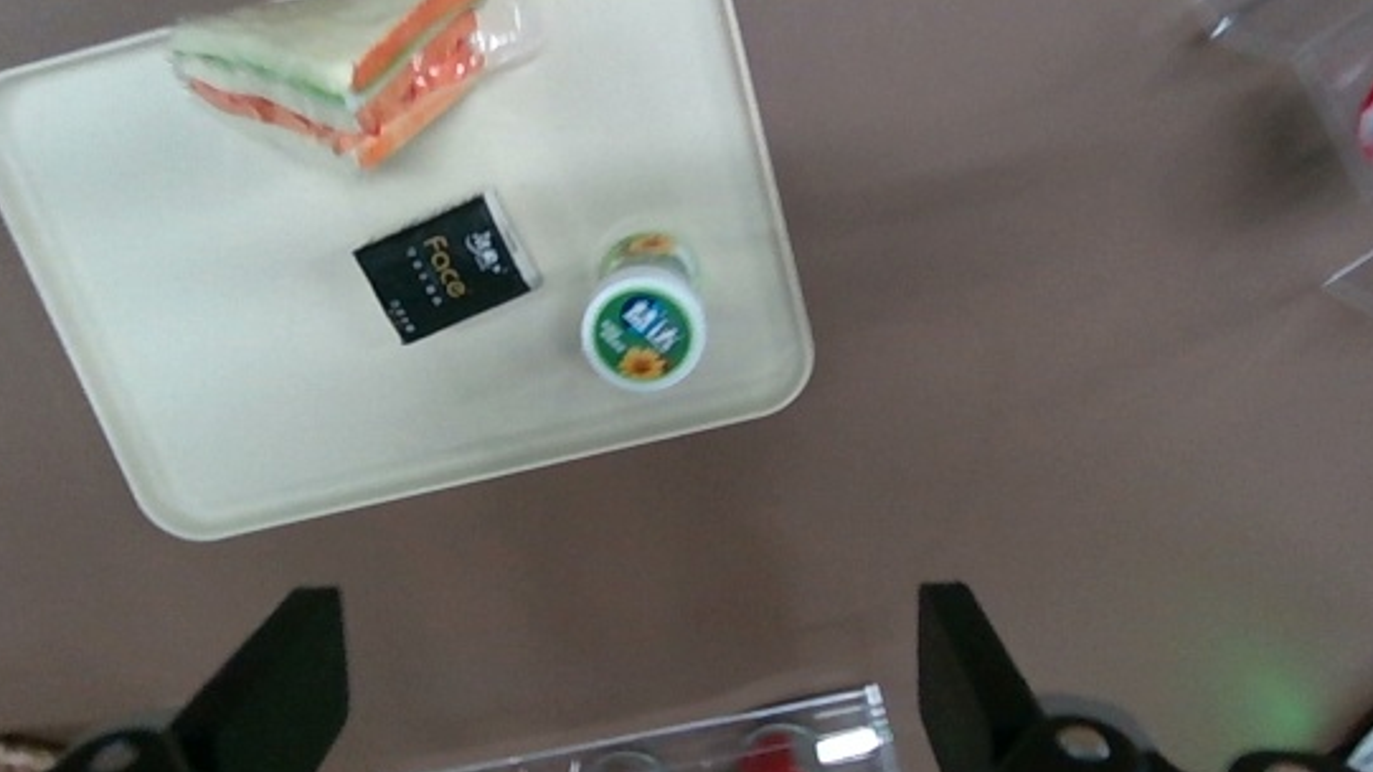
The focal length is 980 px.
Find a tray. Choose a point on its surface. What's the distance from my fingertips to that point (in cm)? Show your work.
Where the fingertips would meet: at (639, 594), depth ≈ 15.5 cm
Tray: at (260, 397), depth ≈ 51.6 cm
Ahead = object depth - fingertip depth = 51.6 - 15.5 = 36.1 cm
Right of the fingertips ≈ -22.4 cm
Down from the fingertips ≈ 2.0 cm
Straight-line distance = √(ahead² + right² + down²) = √(36.1² + (-22.4)² + 2.0²) = 42.5 cm
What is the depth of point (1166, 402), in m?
0.53
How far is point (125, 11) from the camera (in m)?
0.46
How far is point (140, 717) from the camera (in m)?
0.58
